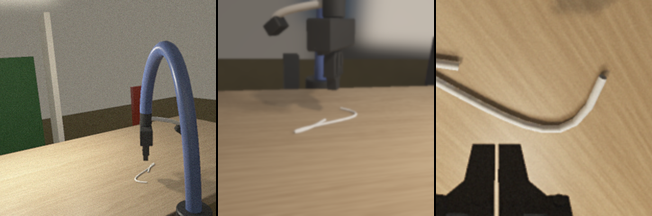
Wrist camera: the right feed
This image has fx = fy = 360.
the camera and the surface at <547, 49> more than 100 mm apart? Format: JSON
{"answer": true}
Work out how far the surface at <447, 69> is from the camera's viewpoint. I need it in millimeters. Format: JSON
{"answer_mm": 187}
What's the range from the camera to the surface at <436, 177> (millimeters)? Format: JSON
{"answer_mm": 247}
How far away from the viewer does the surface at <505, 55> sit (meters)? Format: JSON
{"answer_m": 0.185}
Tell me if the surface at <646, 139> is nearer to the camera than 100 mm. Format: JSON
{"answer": false}
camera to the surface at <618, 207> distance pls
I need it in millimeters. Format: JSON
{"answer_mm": 286}
